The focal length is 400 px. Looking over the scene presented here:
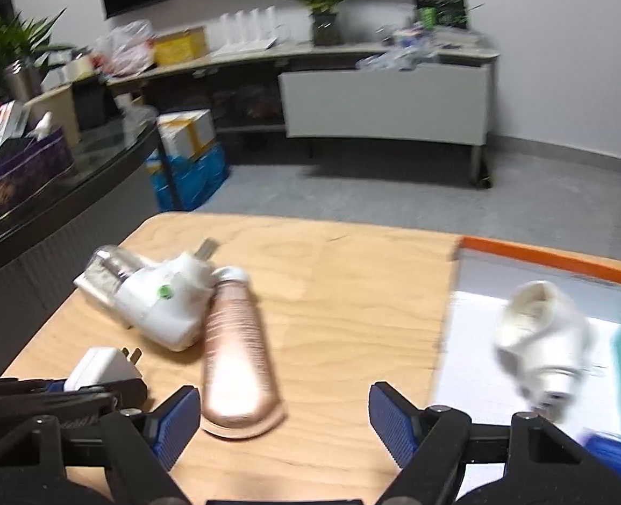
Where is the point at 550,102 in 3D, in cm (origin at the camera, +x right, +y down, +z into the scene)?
(96.8, -62.8, 133.3)

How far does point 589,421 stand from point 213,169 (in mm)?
1328

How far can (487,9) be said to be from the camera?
47.45 inches

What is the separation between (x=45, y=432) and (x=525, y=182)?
150.7 centimetres

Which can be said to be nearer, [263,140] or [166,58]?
[166,58]

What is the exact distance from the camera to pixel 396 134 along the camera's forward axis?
114.8cm

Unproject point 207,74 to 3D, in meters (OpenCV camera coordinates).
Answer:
(-0.344, -0.628, 1.275)

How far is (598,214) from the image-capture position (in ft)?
3.637

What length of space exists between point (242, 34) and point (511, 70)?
1059 mm

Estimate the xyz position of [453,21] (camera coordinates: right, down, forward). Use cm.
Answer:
(51.1, -82.8, 119.4)

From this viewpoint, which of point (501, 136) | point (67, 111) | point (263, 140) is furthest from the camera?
point (263, 140)

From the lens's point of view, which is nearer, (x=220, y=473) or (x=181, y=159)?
(x=220, y=473)

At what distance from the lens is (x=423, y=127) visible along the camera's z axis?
111.2cm

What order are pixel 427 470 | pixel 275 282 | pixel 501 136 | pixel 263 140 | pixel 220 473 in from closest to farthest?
pixel 427 470, pixel 220 473, pixel 275 282, pixel 501 136, pixel 263 140

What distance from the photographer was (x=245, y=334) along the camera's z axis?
0.829ft

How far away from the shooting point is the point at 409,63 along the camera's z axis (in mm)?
1054

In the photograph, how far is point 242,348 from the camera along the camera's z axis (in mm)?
244

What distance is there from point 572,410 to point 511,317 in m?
0.074

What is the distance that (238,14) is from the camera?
1.385 m

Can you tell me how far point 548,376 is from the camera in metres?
0.189

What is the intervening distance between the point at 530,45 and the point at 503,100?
0.270 m

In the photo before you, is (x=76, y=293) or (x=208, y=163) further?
(x=208, y=163)

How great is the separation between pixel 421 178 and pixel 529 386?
120.1cm
